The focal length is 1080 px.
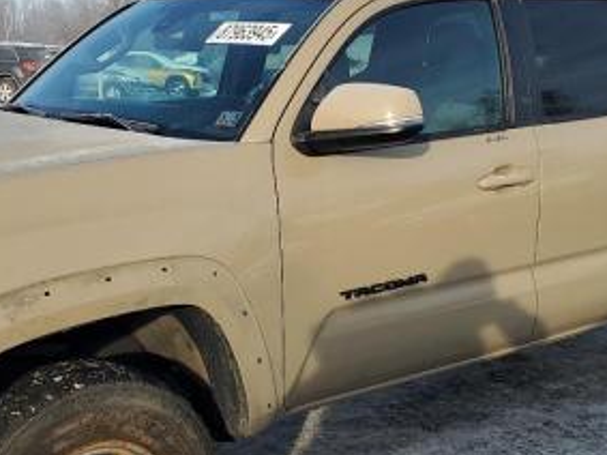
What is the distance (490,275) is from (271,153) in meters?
1.08

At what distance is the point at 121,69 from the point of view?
4.07m

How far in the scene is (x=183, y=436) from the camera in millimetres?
3034

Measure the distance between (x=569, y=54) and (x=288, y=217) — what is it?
1.67 m

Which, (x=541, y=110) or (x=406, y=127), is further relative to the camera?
(x=541, y=110)

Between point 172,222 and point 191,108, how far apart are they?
2.14 feet

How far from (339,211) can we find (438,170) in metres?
0.48

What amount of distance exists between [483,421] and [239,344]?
2022 millimetres

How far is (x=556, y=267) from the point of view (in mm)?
4194

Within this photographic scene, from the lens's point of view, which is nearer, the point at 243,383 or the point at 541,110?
the point at 243,383

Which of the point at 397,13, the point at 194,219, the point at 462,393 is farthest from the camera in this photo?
the point at 462,393

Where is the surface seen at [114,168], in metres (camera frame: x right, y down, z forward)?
(-0.53, -0.16, 3.00)

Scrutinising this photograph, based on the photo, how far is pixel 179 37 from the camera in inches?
158

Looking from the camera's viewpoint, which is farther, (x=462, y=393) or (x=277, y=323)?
(x=462, y=393)

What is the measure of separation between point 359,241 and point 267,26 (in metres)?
0.82

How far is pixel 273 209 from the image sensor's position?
10.6ft

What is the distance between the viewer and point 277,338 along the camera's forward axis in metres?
3.29

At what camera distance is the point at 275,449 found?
4516 millimetres

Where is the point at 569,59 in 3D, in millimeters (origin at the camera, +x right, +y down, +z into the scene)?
(1047, -663, 4360)

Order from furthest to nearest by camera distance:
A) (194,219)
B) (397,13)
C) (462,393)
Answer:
(462,393), (397,13), (194,219)

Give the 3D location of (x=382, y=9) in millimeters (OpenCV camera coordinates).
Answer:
(269, -743, 3750)

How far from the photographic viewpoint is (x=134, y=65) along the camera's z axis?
4.05 m

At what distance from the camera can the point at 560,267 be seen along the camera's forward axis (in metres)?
4.21
